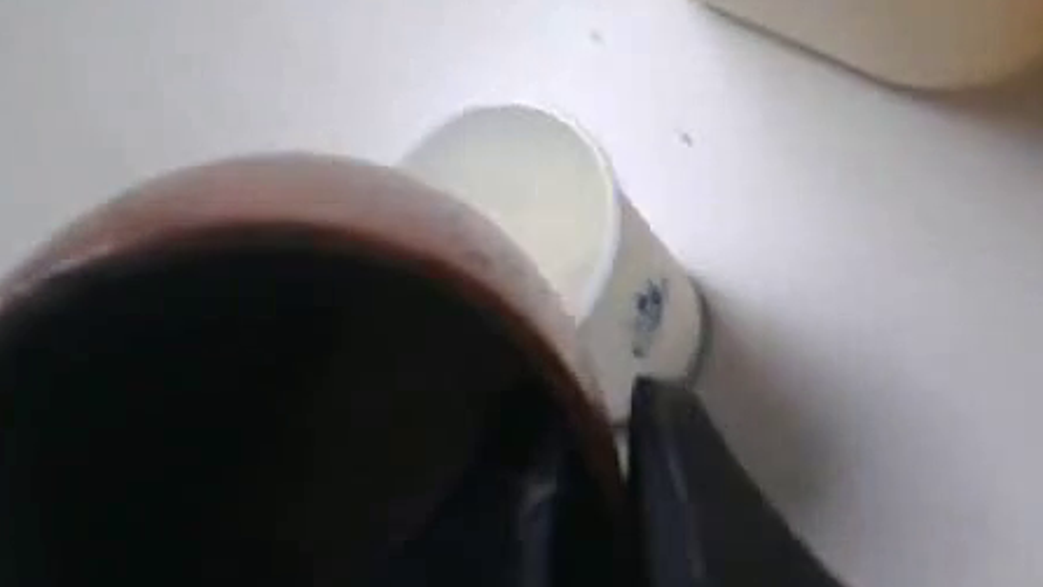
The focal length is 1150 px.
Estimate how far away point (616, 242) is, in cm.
26.8
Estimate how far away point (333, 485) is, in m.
0.136
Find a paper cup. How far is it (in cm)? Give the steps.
Location: (562, 199)
Opposite edges: (463, 113), (686, 377)
Span in pixels = √((686 - 463)² + (377 - 113)²) = 346 px
Physical span ≈ 9.7 cm
Distance = focal length × physical span / span in pixels = 1150 × 9.7 / 346 = 32.2 cm
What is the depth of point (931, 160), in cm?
33.1
